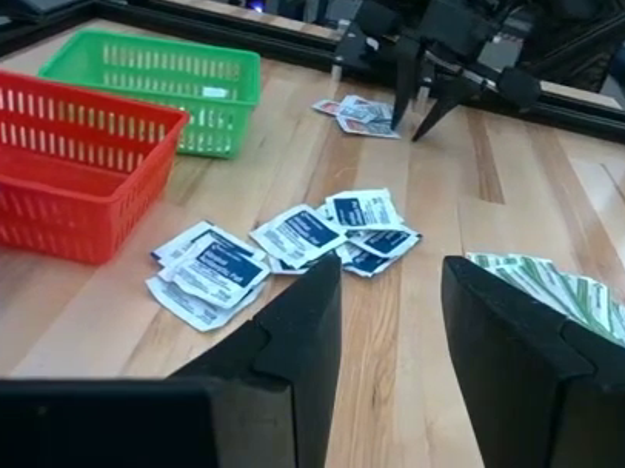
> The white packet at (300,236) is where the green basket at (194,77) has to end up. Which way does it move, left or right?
right
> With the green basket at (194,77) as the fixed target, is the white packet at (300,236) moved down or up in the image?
up
